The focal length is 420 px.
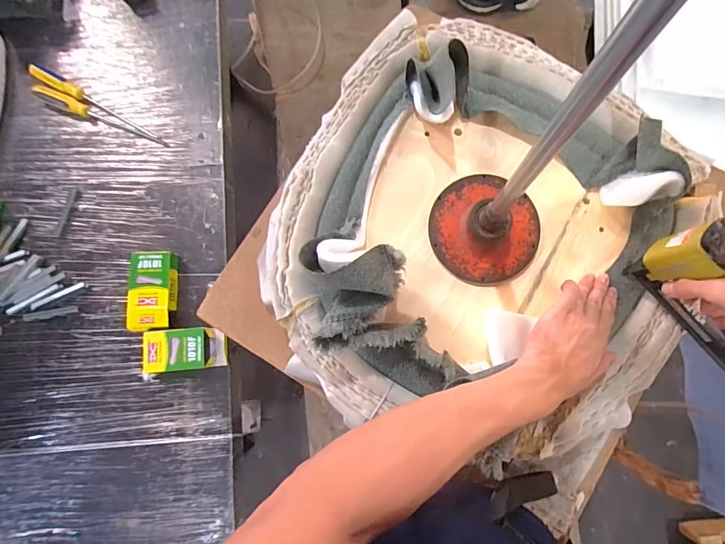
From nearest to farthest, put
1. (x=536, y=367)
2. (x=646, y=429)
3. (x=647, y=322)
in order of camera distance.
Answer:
(x=536, y=367), (x=647, y=322), (x=646, y=429)

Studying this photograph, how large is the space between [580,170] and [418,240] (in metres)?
0.244

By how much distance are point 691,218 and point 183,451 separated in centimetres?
92.2

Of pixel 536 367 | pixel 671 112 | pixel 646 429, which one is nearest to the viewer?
pixel 536 367

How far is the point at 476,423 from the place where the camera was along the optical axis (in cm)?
35.8

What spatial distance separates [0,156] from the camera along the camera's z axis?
2.881 ft

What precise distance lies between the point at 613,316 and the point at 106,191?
3.020ft

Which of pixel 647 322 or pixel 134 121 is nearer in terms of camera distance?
pixel 647 322

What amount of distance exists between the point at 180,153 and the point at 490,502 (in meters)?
0.853

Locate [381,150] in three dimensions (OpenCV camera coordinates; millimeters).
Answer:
(27, -164, 560)

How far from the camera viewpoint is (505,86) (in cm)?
57.0

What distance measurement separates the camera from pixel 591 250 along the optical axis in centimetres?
53.0

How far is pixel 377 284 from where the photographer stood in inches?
17.20

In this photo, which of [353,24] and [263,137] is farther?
[263,137]

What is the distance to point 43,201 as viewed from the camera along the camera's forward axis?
87.0 cm

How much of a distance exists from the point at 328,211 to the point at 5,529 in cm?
82.3

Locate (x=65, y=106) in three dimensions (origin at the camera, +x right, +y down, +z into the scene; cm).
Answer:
(-59.1, -33.2, 89.2)

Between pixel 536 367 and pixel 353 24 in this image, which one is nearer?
pixel 536 367

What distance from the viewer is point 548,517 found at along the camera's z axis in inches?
20.71

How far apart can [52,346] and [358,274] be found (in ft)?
2.388

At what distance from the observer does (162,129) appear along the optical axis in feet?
2.979

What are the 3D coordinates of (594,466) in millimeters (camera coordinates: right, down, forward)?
(312, 260, 532)

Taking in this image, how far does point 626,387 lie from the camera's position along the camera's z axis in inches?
19.39
